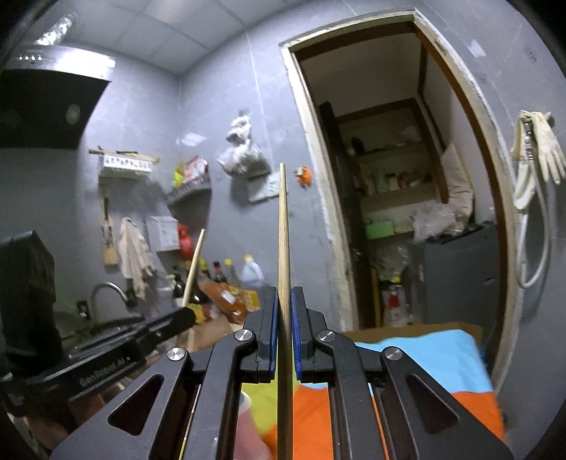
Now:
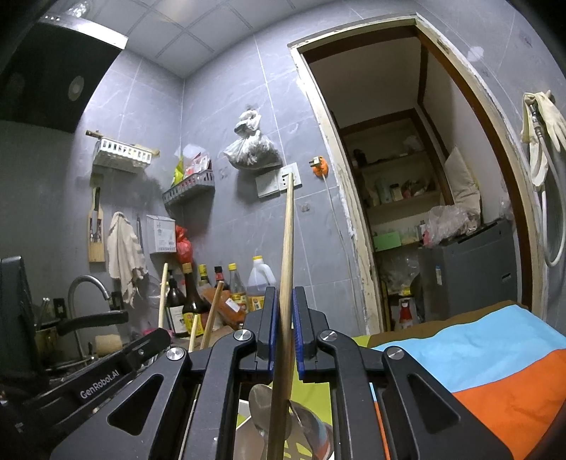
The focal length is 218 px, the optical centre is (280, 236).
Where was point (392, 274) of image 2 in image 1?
[385, 261]
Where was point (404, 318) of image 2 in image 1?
[392, 306]
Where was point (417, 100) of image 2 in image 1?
[418, 90]
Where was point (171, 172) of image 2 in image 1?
[171, 174]
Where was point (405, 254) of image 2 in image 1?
[397, 243]
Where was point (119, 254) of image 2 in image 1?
[129, 256]
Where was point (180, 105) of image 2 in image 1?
[177, 104]
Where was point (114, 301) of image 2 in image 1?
[129, 296]
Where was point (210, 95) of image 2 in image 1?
[205, 95]
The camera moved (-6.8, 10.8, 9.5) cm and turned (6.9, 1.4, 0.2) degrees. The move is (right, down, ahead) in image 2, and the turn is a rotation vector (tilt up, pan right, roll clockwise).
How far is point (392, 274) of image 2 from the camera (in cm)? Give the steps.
Same point in image 1: (385, 261)
Lens distortion: too large to triangulate
Depth ≈ 168.0 cm
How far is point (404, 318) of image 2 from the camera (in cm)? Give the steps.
Same point in image 1: (392, 306)
Lens distortion: too large to triangulate
Depth ≈ 132.7 cm
